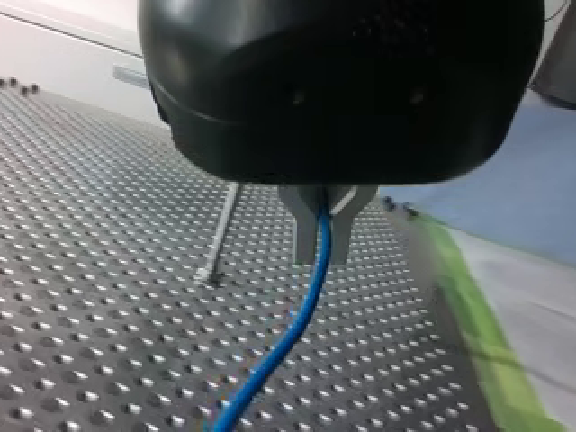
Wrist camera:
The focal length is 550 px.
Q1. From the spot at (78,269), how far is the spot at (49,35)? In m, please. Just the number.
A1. 0.990

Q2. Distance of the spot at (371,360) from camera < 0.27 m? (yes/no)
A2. no

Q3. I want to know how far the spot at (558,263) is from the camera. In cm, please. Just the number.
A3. 75.6

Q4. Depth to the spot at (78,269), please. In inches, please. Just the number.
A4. 13.3

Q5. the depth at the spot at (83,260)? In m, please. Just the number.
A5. 0.350

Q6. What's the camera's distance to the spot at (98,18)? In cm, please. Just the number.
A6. 137.2

